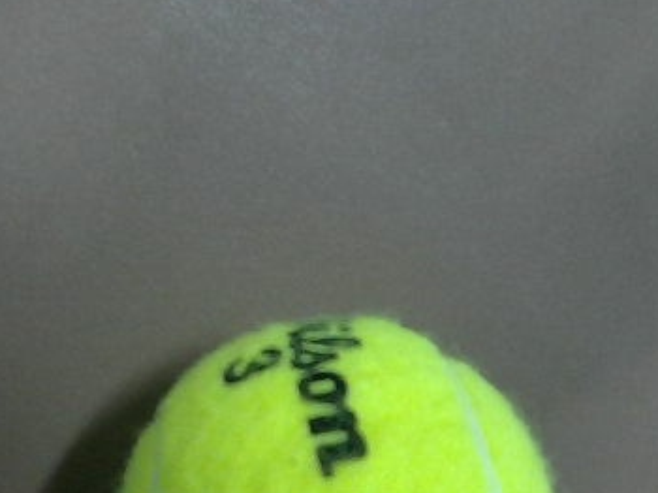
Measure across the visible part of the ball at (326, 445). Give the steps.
True size ≈ 6.1 cm
Endpoints: (136, 445), (534, 445)
Apparent size = 534 - 136 = 398 px
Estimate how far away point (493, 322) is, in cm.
18.3
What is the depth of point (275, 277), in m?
0.173
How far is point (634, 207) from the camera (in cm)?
19.1
